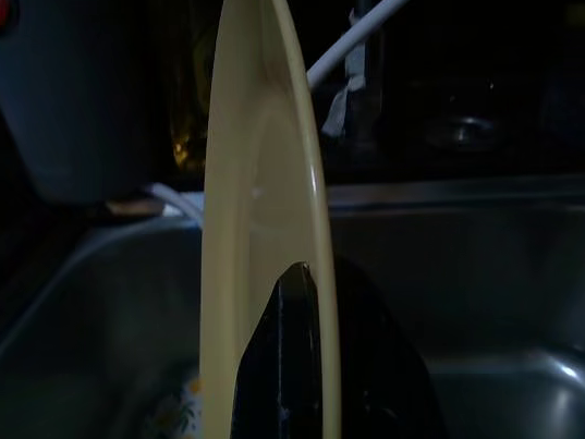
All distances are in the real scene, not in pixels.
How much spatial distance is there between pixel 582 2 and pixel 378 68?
0.206m

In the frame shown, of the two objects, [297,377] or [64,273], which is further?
[64,273]

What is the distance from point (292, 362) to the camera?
6.9 cm

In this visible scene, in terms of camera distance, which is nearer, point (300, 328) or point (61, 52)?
point (300, 328)

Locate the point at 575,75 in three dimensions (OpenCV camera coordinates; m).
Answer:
(0.263, -0.134, 0.405)

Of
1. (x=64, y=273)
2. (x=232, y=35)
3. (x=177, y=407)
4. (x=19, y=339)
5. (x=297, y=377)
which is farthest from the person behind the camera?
(x=177, y=407)

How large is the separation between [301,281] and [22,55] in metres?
0.321

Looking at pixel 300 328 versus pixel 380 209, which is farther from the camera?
pixel 380 209

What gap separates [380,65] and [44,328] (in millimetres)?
332

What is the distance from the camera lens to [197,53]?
1.224 feet

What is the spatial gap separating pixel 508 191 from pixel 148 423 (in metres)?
0.403

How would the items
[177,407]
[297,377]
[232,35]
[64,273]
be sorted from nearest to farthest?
[297,377] < [232,35] < [64,273] < [177,407]

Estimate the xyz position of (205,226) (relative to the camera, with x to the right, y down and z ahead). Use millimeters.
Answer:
(-44, 3, 222)

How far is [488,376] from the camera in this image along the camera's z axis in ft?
1.433

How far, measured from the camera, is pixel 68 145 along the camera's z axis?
34.6cm

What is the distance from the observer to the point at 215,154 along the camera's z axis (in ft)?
0.678

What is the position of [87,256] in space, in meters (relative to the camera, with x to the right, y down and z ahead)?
(-0.172, 0.031, 0.365)

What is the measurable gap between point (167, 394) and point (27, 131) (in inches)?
10.96

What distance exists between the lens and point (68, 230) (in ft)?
1.217

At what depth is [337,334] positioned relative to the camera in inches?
2.57

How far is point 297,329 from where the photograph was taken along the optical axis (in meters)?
0.075

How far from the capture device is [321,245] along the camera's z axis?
0.221 ft

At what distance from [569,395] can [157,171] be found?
0.442 metres
